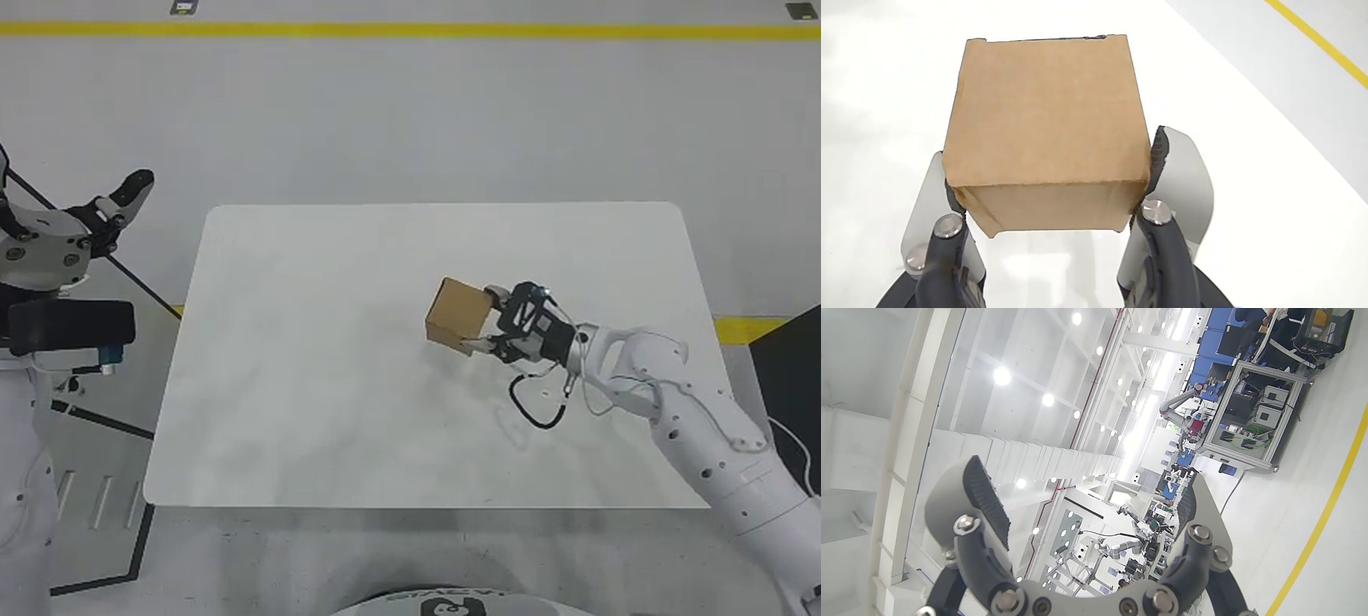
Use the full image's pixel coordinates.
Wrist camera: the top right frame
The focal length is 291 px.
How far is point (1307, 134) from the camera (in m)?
1.173
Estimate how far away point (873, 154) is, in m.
0.307
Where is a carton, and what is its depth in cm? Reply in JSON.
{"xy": [1047, 126], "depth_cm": 10.6}
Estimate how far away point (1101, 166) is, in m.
0.099
